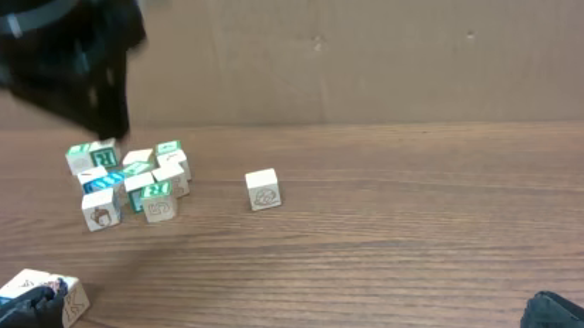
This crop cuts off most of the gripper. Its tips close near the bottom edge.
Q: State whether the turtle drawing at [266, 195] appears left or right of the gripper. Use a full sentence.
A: To bring the tool in line with the turtle drawing at [266, 195], nudge it left.
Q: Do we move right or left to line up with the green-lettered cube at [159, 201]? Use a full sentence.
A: From the hand's current position, the green-lettered cube at [159, 201] is to the left.
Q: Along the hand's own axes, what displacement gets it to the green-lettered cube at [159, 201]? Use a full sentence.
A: The gripper should go 151 mm left, 176 mm down and 331 mm forward.
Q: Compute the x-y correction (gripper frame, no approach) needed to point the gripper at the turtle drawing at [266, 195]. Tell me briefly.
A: Shift 40 mm left and 169 mm down.
